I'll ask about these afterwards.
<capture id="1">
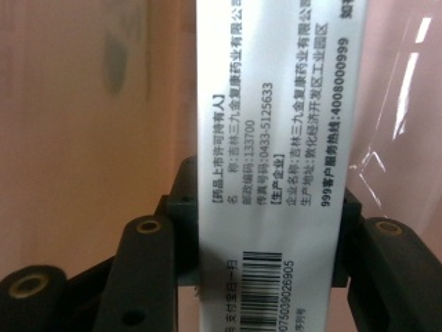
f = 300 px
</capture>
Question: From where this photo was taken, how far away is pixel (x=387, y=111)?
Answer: Maybe 14.7 cm.

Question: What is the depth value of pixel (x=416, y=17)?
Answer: Roughly 13.1 cm from the viewpoint.

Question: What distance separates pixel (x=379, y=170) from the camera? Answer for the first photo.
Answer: 15.9 cm or so.

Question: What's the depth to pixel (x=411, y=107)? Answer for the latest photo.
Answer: Approximately 14.5 cm.

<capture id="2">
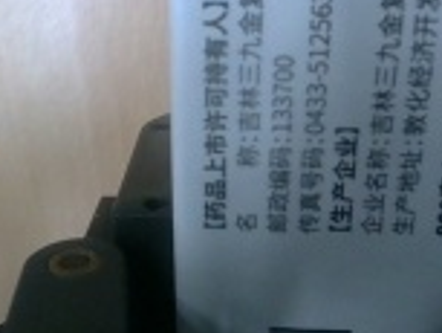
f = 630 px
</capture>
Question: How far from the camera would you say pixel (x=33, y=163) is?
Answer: 22.3 cm from the camera.

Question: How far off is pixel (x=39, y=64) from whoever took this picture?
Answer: Somewhere near 20.9 cm.

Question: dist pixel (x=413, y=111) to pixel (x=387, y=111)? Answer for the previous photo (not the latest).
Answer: Estimated: 1.2 cm.

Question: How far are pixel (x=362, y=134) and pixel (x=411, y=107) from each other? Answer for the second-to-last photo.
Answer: Just about 2.5 cm.

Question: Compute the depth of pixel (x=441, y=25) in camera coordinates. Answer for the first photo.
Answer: It's 13.1 cm away.

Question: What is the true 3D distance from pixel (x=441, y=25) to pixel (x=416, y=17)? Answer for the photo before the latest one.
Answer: Straight line: 1.2 cm.

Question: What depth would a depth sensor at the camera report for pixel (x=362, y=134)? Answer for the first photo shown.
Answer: Estimated at 15.3 cm.

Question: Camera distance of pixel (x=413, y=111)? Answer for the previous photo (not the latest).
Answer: It's roughly 14.5 cm from the lens.

